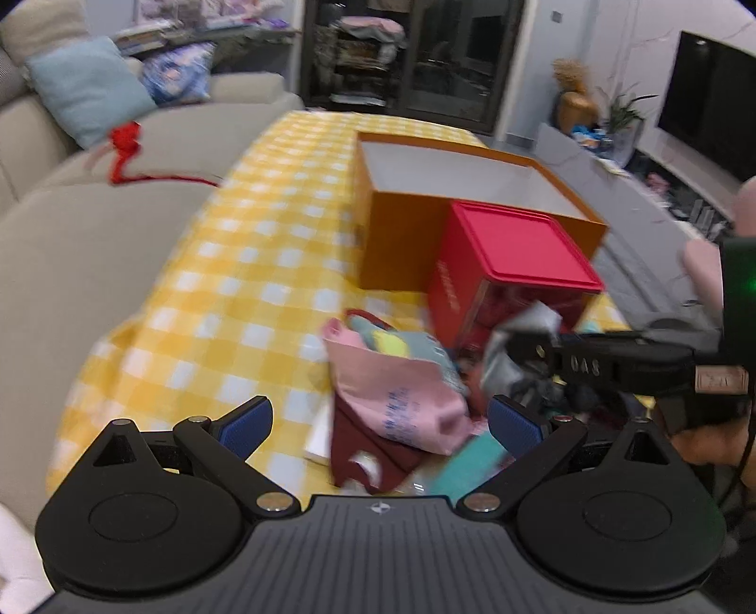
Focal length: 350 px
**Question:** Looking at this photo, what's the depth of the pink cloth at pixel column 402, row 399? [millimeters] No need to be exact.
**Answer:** 243 millimetres

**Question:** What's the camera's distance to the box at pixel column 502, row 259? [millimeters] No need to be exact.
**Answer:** 253 millimetres

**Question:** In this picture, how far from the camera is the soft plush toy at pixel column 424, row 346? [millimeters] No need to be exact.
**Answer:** 261 millimetres

